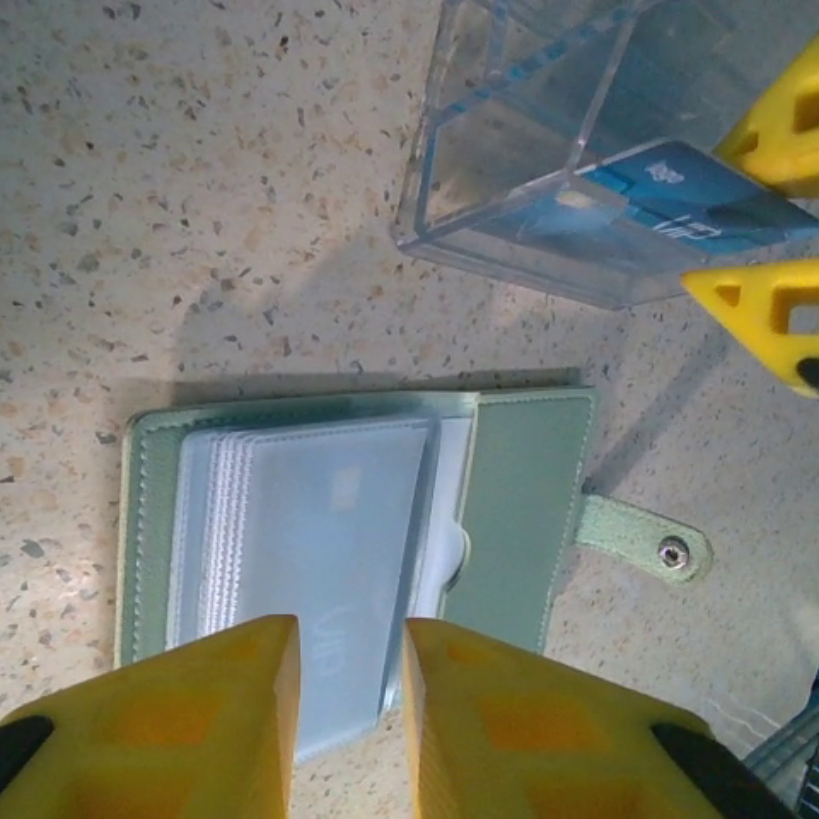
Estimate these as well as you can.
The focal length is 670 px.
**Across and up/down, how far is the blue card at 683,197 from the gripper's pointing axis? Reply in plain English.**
You'd move 74 mm to the right and 48 mm up.

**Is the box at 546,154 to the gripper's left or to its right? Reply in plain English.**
Right, as far as I can tell.

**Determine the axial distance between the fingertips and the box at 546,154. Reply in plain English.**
131 mm or so.

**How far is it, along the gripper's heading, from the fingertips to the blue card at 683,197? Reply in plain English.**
I'd say 87 mm.

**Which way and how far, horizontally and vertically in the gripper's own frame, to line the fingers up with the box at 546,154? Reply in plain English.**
The sideways and vertical offset from the gripper's axis to the box at 546,154 is 54 mm to the right and 52 mm up.

